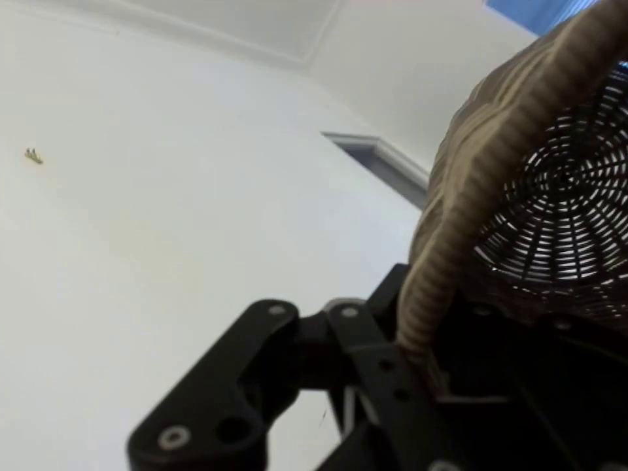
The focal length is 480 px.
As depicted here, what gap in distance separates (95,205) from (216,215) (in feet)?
0.684

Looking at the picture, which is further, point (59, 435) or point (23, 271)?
point (23, 271)

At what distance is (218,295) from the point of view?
2.229 ft

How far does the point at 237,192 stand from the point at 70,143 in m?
0.305

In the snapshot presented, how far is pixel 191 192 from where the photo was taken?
2.864 ft

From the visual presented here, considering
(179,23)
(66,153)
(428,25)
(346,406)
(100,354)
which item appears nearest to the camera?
(346,406)

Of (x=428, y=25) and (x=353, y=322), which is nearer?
(x=353, y=322)

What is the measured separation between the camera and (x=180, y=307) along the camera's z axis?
2.039ft

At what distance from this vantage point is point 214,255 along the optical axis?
0.752 metres

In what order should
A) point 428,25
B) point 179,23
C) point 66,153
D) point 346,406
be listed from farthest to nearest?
point 428,25 > point 179,23 > point 66,153 > point 346,406

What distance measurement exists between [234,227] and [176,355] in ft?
1.097

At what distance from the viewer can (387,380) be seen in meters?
0.092

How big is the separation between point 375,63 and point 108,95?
149.8 centimetres

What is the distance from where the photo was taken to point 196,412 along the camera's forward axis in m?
0.089

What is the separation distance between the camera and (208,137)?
1.120 m

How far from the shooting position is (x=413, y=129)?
222.5 centimetres

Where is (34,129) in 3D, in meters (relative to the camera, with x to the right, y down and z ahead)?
(-0.450, -0.172, 0.785)

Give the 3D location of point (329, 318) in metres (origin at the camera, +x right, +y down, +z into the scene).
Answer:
(0.004, 0.021, 0.121)

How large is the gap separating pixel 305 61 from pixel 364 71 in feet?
0.992

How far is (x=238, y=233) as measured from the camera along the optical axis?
0.840 metres

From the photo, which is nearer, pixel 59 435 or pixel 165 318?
pixel 59 435

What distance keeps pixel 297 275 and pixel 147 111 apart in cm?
53.4

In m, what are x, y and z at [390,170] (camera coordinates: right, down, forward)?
(0.361, -0.305, 2.247)
